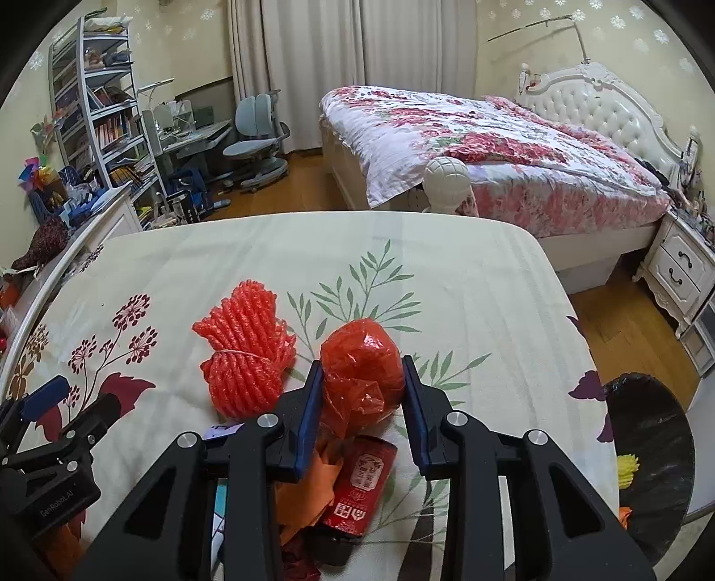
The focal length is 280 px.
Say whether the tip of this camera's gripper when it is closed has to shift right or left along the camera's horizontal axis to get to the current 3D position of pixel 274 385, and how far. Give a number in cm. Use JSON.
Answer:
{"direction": "left", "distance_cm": 4.6}

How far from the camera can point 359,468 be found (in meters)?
0.112

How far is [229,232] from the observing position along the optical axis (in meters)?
0.313

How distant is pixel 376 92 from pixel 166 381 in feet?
6.609

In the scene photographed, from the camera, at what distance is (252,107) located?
1774 millimetres

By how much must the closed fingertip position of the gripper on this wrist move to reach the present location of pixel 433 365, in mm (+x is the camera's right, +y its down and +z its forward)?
(47, 7, 46)

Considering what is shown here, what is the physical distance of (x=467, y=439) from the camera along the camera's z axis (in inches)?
2.60

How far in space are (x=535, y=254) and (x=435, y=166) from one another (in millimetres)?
275

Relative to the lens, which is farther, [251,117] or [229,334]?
[251,117]

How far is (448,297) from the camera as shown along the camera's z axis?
0.217 metres

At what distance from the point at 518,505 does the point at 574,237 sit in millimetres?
982

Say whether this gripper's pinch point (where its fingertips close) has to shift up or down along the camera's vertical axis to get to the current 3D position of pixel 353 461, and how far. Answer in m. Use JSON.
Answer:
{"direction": "down", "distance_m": 0.040}

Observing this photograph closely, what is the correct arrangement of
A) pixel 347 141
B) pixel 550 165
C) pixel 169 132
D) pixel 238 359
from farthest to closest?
1. pixel 169 132
2. pixel 347 141
3. pixel 550 165
4. pixel 238 359

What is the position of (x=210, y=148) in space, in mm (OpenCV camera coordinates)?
(-1086, -1099, 1542)

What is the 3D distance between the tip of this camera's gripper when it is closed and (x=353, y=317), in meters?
0.081

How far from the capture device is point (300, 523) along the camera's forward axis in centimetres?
8.3

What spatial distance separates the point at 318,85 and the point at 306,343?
2787 mm

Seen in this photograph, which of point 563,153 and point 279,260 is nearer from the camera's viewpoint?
point 279,260

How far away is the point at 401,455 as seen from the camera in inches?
5.33

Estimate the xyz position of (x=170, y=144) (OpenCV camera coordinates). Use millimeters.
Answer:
(-1456, -1194, 1455)

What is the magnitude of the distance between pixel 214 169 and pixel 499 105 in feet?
8.969

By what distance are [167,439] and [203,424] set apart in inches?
1.34

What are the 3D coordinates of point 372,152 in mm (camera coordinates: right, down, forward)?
(29, -357, 594)

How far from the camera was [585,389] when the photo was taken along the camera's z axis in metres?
0.149

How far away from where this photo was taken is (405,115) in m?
0.828

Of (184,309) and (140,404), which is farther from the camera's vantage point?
(184,309)

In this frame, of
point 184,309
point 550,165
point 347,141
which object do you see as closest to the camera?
point 184,309
